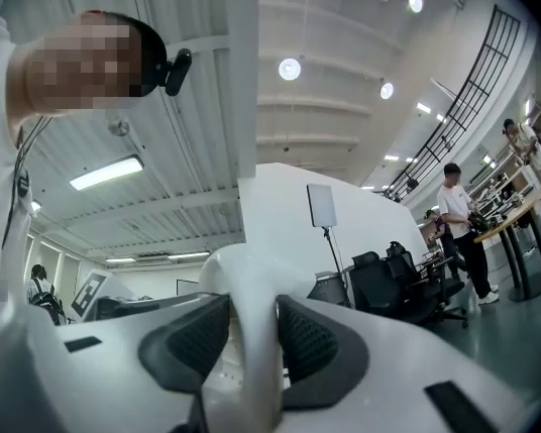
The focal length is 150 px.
**Question:** Which is further off, the point at (x=307, y=139) or the point at (x=334, y=98)? Tell me briefly.
**Answer:** The point at (x=307, y=139), by depth.

**Question:** Which is further off, the point at (x=170, y=231) or the point at (x=120, y=189)? Tell me briefly.
**Answer:** The point at (x=170, y=231), by depth.

**Question:** Which is further off, the point at (x=168, y=256) or the point at (x=171, y=181)? Tell me briefly.
**Answer:** The point at (x=168, y=256), by depth.

